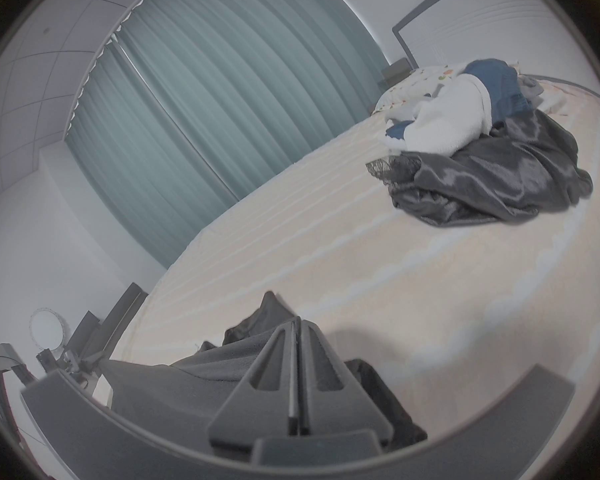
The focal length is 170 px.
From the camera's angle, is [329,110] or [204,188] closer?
[329,110]

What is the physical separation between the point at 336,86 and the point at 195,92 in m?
1.163

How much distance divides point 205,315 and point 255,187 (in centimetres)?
137.0

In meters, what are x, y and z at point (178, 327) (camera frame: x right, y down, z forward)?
(-0.270, 0.197, 0.309)

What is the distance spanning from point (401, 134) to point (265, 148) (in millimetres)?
1330

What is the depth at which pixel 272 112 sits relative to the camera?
3.785ft

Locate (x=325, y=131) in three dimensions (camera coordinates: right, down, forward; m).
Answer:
(0.216, -0.873, 1.240)

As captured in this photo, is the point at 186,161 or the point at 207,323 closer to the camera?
the point at 207,323

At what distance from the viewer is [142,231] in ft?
5.535

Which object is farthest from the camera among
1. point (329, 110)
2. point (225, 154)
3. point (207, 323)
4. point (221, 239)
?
point (225, 154)

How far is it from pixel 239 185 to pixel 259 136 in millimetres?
468

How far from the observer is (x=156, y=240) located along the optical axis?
1792 mm

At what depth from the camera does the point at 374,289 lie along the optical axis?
0.471 ft

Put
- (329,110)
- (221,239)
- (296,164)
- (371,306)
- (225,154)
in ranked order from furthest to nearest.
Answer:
(225,154), (329,110), (296,164), (221,239), (371,306)

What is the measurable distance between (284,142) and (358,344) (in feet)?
4.813

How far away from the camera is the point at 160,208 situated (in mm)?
1564

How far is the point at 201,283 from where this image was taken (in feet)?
1.365

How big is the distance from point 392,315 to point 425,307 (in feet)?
0.085

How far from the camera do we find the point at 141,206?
1.515 m

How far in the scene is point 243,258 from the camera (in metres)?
0.367

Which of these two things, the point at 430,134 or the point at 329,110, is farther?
the point at 329,110

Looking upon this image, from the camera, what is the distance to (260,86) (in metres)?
1.038

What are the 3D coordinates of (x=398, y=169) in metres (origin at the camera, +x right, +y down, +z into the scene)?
(0.108, -0.076, 0.166)
